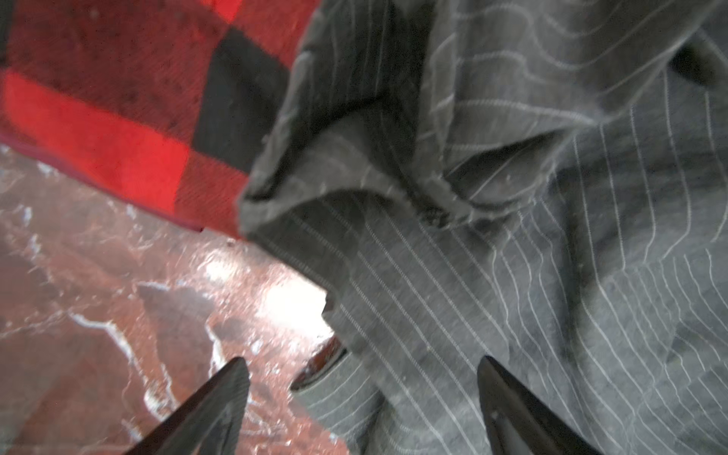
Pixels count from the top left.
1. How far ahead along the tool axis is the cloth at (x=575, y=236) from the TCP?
Around 61 mm forward.
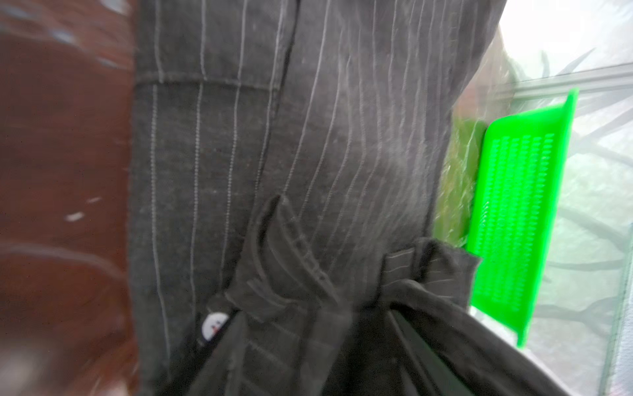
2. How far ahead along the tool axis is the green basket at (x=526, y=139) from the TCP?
Around 263 mm forward.
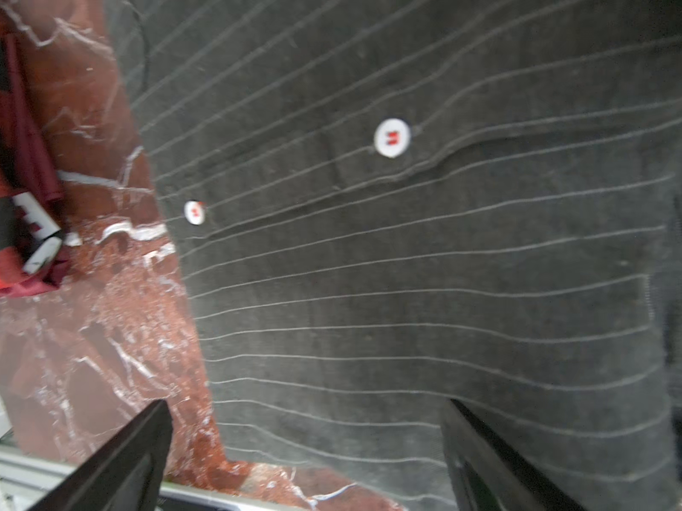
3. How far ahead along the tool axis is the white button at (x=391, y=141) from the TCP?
Around 53 mm forward.
